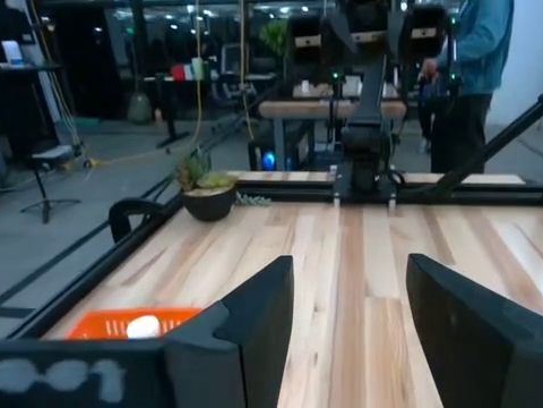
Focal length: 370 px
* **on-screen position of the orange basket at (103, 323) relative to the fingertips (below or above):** Below
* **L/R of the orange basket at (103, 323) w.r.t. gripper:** Left
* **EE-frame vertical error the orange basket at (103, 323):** 0.175m down
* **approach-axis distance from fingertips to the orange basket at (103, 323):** 0.202m
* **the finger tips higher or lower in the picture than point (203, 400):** Higher
